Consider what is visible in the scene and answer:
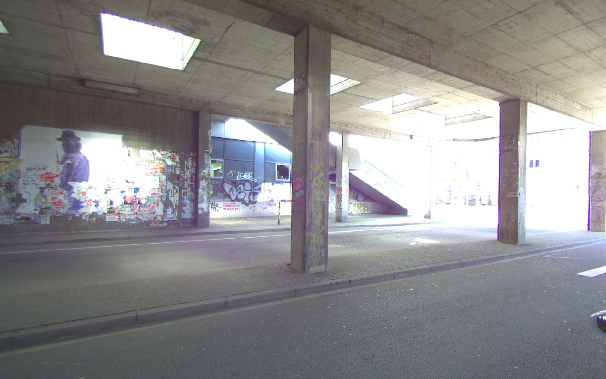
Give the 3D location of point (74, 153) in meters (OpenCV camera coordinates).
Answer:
(-7.67, -1.21, 10.32)

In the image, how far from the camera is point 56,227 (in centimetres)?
1010

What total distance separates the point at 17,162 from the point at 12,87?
2.19 m

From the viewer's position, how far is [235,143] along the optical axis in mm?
16795

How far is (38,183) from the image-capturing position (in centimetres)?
985

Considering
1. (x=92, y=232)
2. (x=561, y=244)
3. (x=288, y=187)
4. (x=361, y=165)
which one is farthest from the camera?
(x=361, y=165)

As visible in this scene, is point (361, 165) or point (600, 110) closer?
point (600, 110)

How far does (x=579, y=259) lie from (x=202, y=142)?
12.0 metres

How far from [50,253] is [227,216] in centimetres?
913

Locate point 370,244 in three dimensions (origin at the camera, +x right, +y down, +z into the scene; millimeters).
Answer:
(1801, 1410, 8646)

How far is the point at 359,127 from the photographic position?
16492mm

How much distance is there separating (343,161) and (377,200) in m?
7.04

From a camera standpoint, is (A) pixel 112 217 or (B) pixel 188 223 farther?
(B) pixel 188 223

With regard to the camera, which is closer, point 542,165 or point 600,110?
point 600,110

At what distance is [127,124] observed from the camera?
11.1 metres

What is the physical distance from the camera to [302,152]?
17.2 ft

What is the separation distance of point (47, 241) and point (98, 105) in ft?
15.0

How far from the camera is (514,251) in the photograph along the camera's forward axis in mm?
7778

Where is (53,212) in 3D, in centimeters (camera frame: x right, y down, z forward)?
(-814, 65, 1005)

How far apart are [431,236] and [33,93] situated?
13.5 metres

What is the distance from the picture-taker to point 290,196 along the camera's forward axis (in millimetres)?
5482

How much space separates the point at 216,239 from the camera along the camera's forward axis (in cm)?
957

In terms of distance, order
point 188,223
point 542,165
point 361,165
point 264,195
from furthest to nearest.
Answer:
point 542,165 > point 361,165 > point 264,195 > point 188,223
